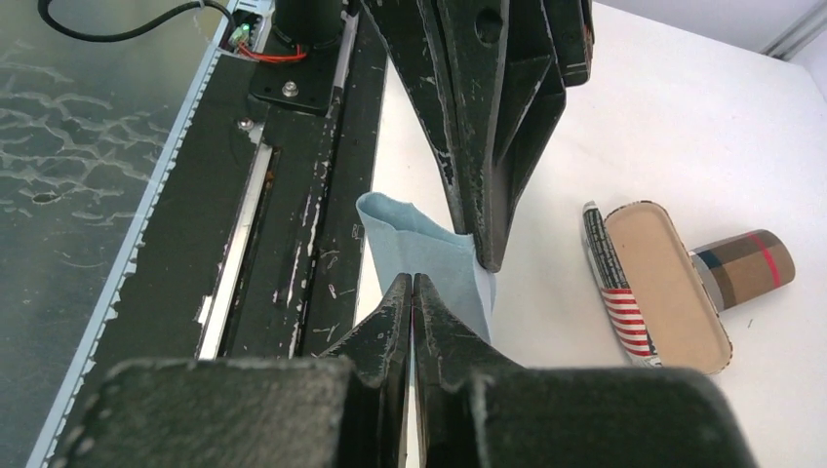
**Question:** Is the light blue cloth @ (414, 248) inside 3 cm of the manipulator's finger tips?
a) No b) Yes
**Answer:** b

